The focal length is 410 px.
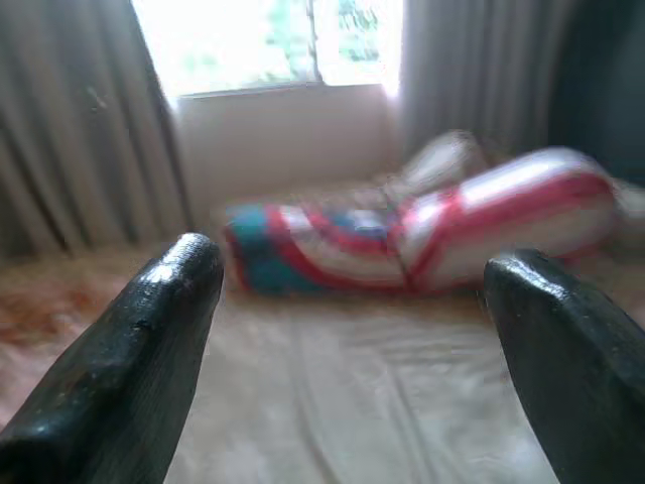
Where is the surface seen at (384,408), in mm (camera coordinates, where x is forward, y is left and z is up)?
(631, -95, -263)

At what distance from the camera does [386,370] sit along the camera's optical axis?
0.715m

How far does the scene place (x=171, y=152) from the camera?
51.86 inches

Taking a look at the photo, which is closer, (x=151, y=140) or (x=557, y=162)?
(x=557, y=162)

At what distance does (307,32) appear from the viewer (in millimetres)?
1289

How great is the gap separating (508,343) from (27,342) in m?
1.014

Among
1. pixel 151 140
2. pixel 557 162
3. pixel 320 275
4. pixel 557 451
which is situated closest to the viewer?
pixel 557 451

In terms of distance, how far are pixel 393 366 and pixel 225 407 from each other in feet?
0.975

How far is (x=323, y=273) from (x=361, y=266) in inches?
3.60

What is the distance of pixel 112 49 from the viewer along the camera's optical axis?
1170mm

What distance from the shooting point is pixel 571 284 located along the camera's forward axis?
76 millimetres

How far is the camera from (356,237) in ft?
3.075

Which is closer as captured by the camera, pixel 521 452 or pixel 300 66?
pixel 521 452

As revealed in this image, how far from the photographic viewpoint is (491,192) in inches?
33.05

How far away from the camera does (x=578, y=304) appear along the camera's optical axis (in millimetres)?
71

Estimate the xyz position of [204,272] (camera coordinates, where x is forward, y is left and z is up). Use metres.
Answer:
(0.088, 0.026, -0.007)

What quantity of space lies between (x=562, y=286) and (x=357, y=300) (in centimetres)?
87.5

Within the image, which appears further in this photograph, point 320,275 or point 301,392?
point 320,275

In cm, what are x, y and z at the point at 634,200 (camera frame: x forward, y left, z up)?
(90.5, -70.4, 9.3)

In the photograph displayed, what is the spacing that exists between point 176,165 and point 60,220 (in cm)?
42.6

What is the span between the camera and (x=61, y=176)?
1300 mm

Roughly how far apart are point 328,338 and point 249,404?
0.706ft

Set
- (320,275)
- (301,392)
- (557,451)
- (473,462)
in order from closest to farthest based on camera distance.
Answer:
(557,451), (473,462), (301,392), (320,275)
